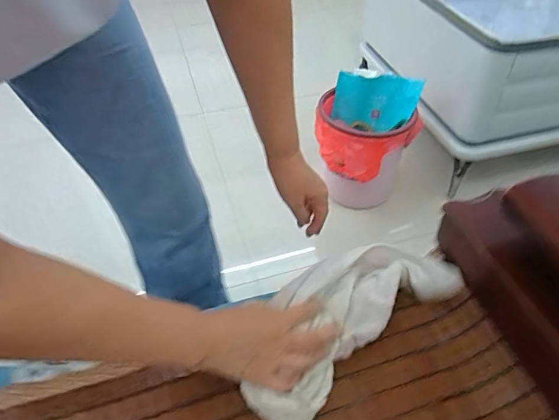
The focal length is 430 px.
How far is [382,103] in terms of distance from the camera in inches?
48.73

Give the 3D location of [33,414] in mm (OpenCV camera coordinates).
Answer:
(-261, 219, 471)

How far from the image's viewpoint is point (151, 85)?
1.906 ft

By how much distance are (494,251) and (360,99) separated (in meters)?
0.881

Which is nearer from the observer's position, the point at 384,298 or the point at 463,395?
the point at 463,395

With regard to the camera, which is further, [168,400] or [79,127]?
[79,127]

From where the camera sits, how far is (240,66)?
1.585 feet

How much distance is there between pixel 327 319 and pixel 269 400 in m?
0.112

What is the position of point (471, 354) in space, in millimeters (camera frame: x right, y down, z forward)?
(231, 173, 487)

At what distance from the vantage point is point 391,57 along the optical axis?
5.223 ft

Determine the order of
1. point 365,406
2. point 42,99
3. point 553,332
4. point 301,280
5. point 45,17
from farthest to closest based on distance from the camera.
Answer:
point 42,99 > point 301,280 > point 365,406 > point 553,332 > point 45,17

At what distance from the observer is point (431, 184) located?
1574 mm

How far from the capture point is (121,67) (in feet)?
1.826

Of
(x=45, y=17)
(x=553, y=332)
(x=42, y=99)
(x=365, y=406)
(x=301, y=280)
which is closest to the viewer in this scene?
(x=45, y=17)

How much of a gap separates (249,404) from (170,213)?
11.36 inches

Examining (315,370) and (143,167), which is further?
(143,167)

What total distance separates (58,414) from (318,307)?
30.2 cm

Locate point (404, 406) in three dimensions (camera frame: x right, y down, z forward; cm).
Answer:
(14.1, 21.9, 45.9)

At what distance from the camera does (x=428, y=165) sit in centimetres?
158.2

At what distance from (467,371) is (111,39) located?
583 mm

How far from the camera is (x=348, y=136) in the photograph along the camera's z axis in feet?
3.653

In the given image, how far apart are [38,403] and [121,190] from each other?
0.280m

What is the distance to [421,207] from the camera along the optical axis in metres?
1.630
